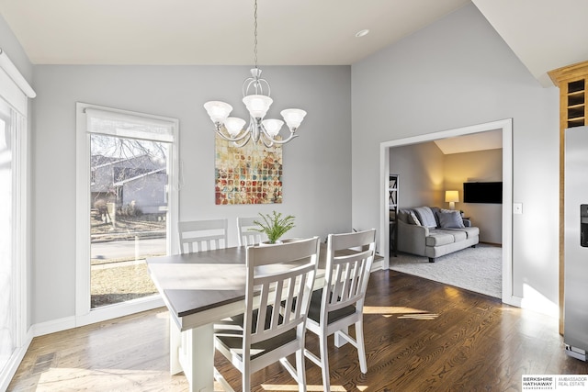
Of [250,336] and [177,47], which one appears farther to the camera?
[177,47]

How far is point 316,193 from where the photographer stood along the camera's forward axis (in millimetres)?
4461

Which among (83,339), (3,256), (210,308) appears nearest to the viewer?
(210,308)

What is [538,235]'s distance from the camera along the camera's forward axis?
2.91 metres

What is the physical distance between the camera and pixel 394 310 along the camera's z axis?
2934 mm

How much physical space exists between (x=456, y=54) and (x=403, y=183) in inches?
133

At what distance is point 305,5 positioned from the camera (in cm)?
254

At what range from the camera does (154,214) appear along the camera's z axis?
304 centimetres

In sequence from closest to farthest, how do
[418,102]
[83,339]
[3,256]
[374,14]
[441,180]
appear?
[3,256]
[83,339]
[374,14]
[418,102]
[441,180]

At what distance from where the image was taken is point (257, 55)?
3363 millimetres

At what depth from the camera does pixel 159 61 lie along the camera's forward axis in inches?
115

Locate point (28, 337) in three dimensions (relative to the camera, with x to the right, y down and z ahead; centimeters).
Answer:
(-213, 114, 226)

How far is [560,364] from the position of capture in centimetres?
199

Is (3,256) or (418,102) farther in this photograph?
(418,102)

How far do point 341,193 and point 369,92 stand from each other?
67.7 inches

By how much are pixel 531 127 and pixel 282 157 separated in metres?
2.89

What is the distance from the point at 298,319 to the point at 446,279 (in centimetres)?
324

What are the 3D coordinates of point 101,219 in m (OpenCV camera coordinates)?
(-1.88, 0.23, 2.74)

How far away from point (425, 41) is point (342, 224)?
2934 mm

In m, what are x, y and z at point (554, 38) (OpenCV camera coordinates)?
(1.91, -1.16, 2.06)

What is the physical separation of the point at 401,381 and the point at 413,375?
0.13 m

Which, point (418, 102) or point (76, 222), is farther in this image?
point (418, 102)

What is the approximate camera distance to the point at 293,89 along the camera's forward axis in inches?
165
